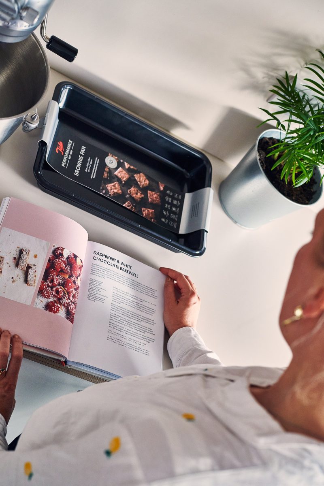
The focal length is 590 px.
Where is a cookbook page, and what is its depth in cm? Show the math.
Position in the image: (118, 314)
Edge pixels: (112, 249), (123, 376)
Size in pixels = √((123 - 112)² + (376 - 249)²) = 127 px
Real size ≈ 21.5 cm
Distance = focal length · real size / size in pixels = 590 · 21.5 / 127 = 99.9 cm
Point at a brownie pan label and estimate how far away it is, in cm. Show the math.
Position in the image: (128, 185)
Edge pixels: (51, 146), (207, 223)
Size in pixels = √((207 - 51)² + (223 - 146)²) = 174 px
Real size ≈ 33.2 cm
Distance = focal length · real size / size in pixels = 590 · 33.2 / 174 = 112.6 cm
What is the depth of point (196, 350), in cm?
98.5
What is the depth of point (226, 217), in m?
1.225
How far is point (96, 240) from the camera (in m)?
1.061
